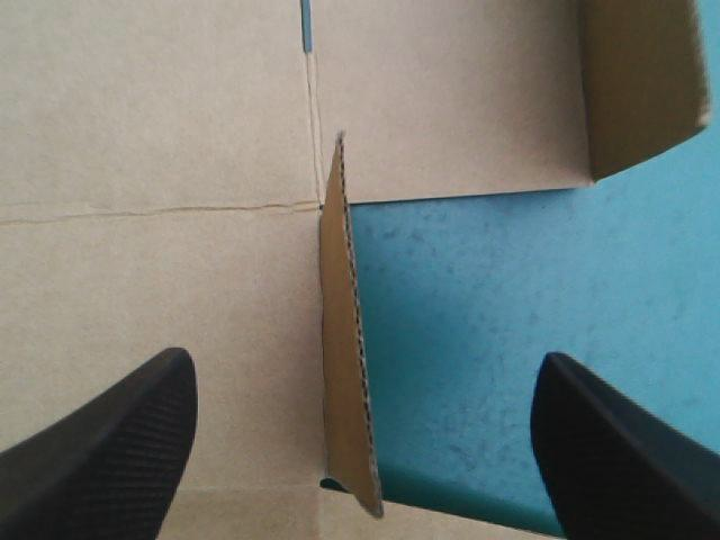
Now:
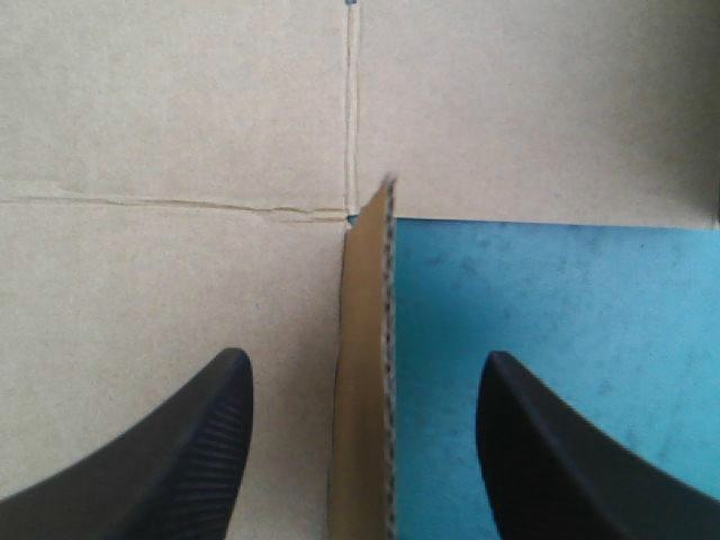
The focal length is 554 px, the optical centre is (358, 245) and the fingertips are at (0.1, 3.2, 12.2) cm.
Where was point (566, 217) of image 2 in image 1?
[483, 189]
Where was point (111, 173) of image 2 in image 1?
[132, 192]
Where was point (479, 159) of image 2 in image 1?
[414, 153]
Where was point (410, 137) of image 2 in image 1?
[361, 143]
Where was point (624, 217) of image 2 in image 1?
[525, 185]
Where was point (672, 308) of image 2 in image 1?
[573, 252]
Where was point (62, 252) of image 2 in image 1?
[95, 256]
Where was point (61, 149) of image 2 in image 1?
[91, 177]
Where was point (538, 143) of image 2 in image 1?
[454, 136]
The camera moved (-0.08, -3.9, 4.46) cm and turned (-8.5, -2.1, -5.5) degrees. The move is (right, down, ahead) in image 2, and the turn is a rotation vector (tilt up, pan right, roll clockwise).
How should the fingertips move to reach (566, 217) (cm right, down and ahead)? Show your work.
Same point in image 1: (483, 189)
Lens distortion: small
Without the rotation = (483, 189) rotated by (8.5, 2.1, 5.5) degrees = (517, 117)
Shift in y = 117 - 217 = -100 px
Pixels from centre = 117 - 245 = -128 px
Depth = (focal length * move down - pixels from centre * move ahead) / shift = (554 * (-3.9) - (-128) * 4.46) / (-100) = (-2160.6 - (-570.88)) / (-100) = -1589.72 / (-100) = 15.9 cm
Right of the camera = (x - centre x) * depth / focal length = (566 - 358) * 15.9 / 554 = 6.0 cm
Down from the camera = (y - centre y) * depth / focal length = (217 - 245) * 15.9 / 554 = -0.8 cm
From the fingertips = (right, down, depth) - fingertips = (6.0, -0.8, 15.9) - (0.1, 3.2, 12.2) = (5.9, -4.0, 3.7) cm
If I closed now, would that point be between the fingertips? no
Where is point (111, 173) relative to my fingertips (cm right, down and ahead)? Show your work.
Same point in image 1: (132, 192)
Lens distortion: small
Without the rotation = (132, 192) rotated by (8.5, 2.1, 5.5) degrees = (159, 88)
Shift in y = 88 - 173 = -85 px
Pixels from centre = 88 - 245 = -157 px
Depth = (focal length * move down - pixels from centre * move ahead) / shift = (554 * (-3.9) - (-157) * 4.46) / (-85) = (-2160.6 - (-700.22)) / (-85) = -1460.38 / (-85) = 17.2 cm
Right of the camera = (x - centre x) * depth / focal length = (111 - 358) * 17.2 / 554 = -7.7 cm
Down from the camera = (y - centre y) * depth / focal length = (173 - 245) * 17.2 / 554 = -2.2 cm
From the fingertips = (right, down, depth) - fingertips = (-7.7, -2.2, 17.2) - (0.1, 3.2, 12.2) = (-7.8, -5.4, 5.0) cm
If I closed now, would that point be between the fingertips? no
